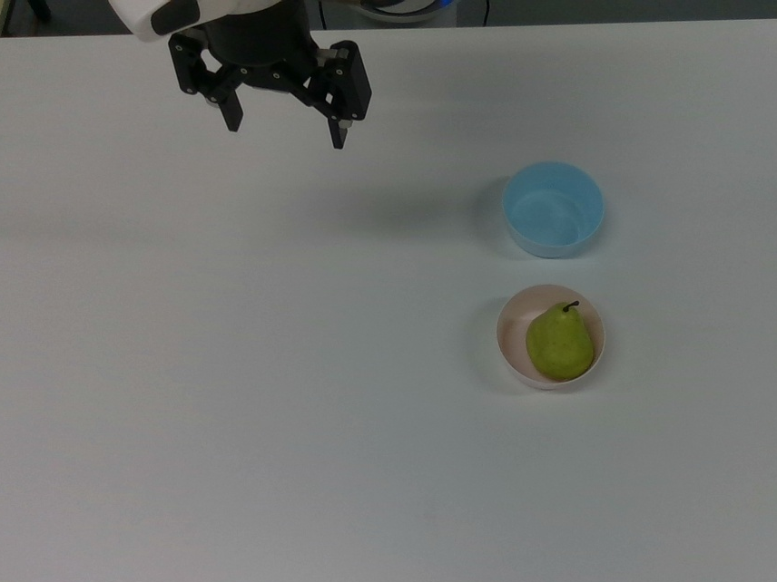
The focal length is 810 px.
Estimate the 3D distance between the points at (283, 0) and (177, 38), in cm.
11.1
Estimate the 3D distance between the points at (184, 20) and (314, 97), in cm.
13.1
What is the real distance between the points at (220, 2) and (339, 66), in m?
0.106
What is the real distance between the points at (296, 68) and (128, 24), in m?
0.137
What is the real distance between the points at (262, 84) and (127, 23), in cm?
14.3
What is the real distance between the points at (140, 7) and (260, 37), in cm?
8.5
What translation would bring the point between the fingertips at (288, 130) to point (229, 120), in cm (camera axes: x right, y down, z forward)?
-4.7, -0.6, -1.5
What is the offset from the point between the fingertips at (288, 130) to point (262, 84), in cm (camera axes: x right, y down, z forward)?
-0.6, -2.1, -6.5
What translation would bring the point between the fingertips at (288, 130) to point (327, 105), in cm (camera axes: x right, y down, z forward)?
4.4, -0.6, -5.9
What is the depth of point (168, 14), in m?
0.511
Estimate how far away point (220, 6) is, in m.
0.521
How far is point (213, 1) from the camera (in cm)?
51.6
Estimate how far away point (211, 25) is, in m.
0.555
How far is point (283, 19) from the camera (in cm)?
56.1
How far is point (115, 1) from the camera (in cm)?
50.4
